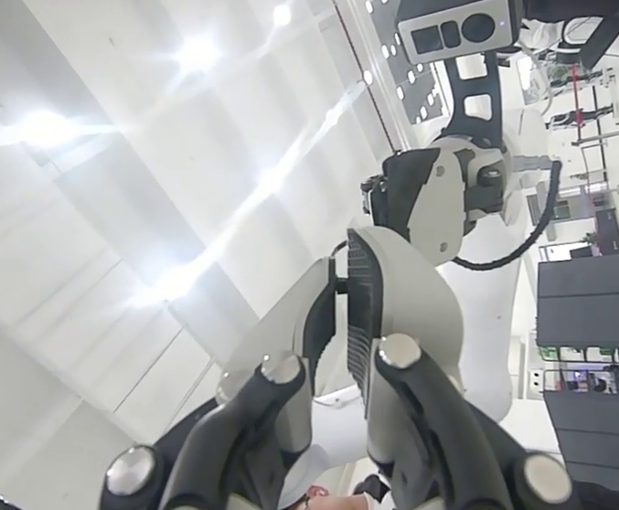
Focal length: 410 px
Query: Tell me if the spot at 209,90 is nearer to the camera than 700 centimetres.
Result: yes
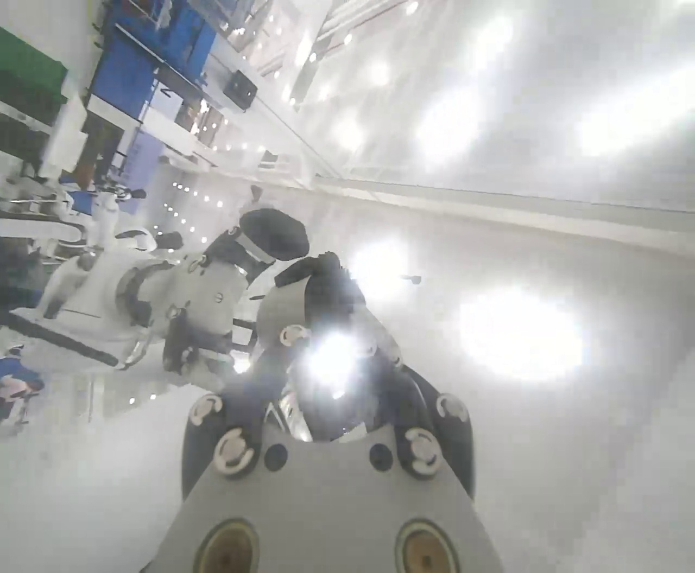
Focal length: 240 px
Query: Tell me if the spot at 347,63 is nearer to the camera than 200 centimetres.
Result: no
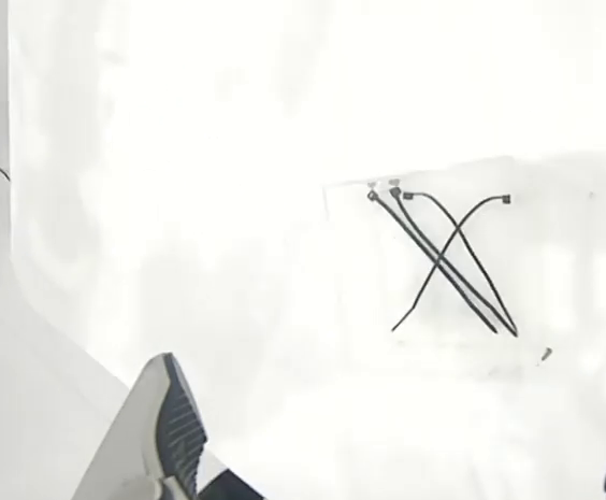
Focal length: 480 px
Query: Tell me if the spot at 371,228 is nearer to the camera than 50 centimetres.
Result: yes
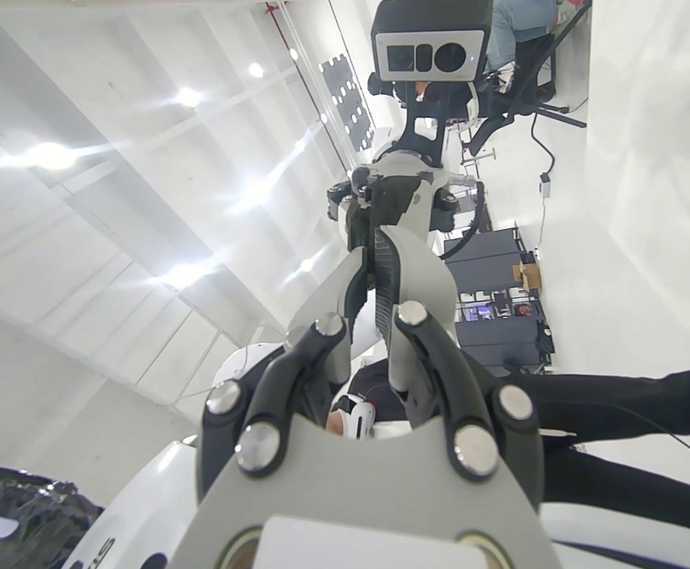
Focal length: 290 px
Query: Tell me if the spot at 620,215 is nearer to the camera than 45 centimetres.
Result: yes
